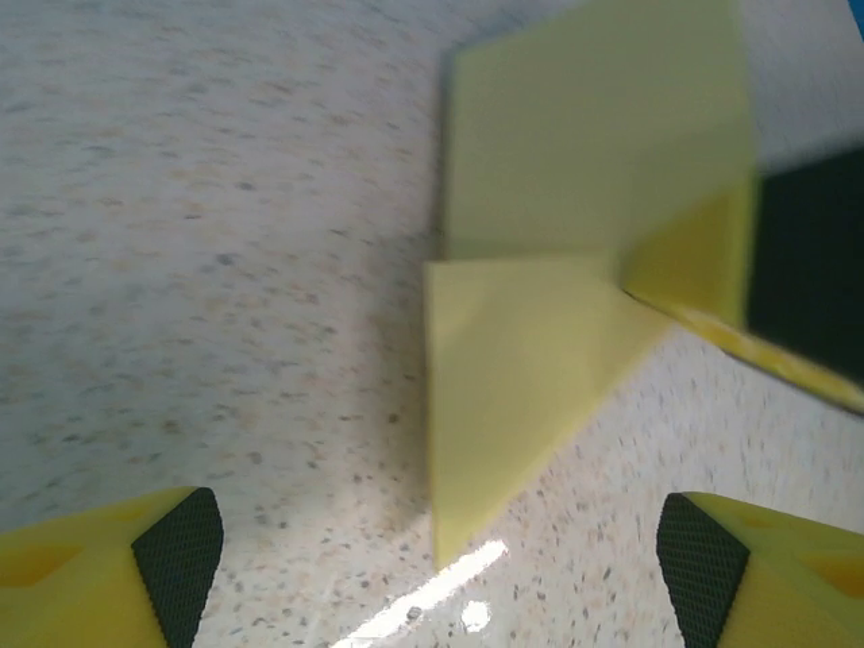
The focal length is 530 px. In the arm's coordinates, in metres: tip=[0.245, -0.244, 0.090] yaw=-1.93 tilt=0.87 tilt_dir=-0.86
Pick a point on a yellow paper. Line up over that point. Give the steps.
Yellow paper: at (532, 338)
Where the gripper would land: (310, 494)
Error right in the image: about 0.049 m
Error up in the image: about 0.045 m
Image right, in the arm's axes = (cos(yaw), sin(yaw)) = (cos(-1.93), sin(-1.93)) = (-0.352, -0.936)
Image up, in the arm's axes = (-sin(yaw), cos(yaw)) = (0.936, -0.352)
Move = error right * image right + error up * image up = 0.049 * (-0.352, -0.936) + 0.045 * (0.936, -0.352) = (0.025, -0.062) m
Goal = tip + move = (0.245, -0.244) + (0.025, -0.062) = (0.270, -0.306) m
Length of the move = sqrt(0.025^2 + (-0.062)^2) = 0.067 m
Lined up before moving (within 0.02 m)? 0.067 >= 0.02, so no
